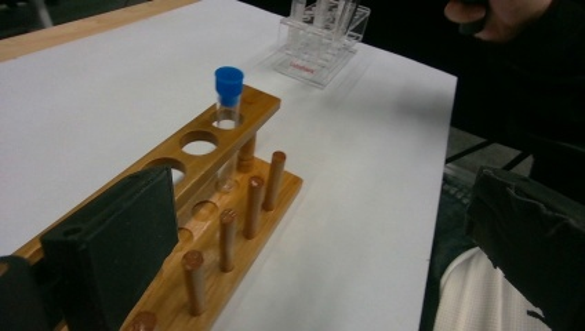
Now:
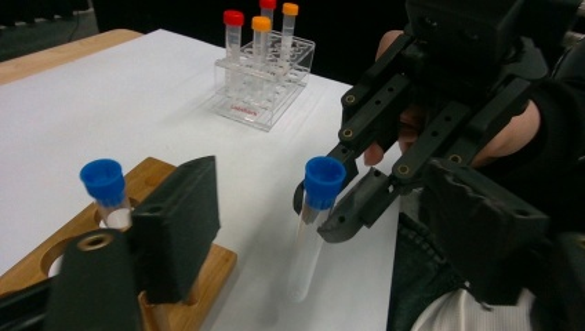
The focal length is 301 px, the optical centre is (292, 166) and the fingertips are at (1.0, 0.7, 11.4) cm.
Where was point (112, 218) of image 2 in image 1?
[223, 123]
